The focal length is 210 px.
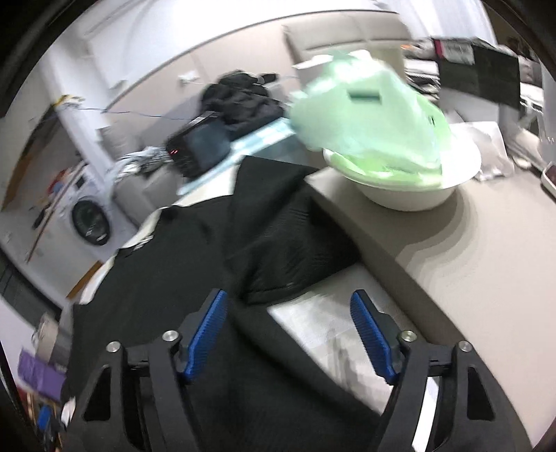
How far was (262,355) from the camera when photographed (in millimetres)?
176

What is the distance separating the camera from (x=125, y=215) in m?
1.539

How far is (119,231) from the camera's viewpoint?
1568 millimetres

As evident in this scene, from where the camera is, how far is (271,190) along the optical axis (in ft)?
0.935

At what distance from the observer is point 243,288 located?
0.223 meters

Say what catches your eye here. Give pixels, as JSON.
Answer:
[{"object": "green bag", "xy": [392, 146]}, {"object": "beige counter", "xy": [486, 264]}]

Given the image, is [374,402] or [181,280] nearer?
[374,402]

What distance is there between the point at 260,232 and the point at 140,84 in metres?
2.617

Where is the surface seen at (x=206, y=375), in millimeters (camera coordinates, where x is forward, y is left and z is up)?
(167, 79, -132)

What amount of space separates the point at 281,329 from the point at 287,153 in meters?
0.788

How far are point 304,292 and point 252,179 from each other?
19.0 centimetres

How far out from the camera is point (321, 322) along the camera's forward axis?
17.6 cm

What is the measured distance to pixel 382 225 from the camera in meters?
0.151

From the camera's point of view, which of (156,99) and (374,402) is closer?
(374,402)

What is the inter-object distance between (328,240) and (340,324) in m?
0.086

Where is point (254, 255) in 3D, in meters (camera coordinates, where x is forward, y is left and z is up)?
(0.234, 0.036, -0.017)

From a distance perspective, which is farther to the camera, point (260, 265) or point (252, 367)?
point (260, 265)

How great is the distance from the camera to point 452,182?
0.298 ft
